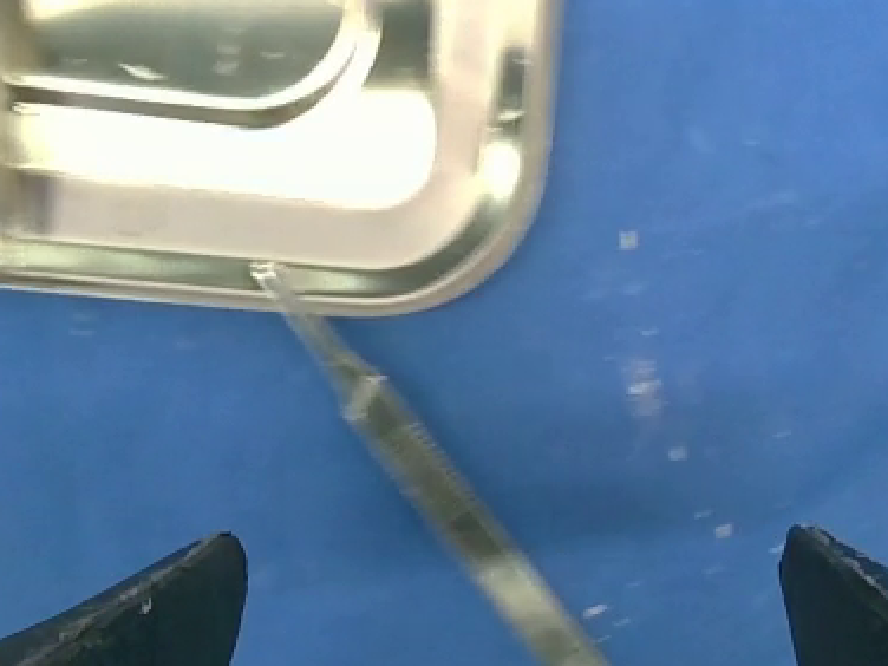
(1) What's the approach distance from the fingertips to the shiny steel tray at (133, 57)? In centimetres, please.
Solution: 8.8 cm
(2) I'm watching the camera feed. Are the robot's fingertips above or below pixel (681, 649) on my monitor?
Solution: above
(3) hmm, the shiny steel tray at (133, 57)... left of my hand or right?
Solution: left
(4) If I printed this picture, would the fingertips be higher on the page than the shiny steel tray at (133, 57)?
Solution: no
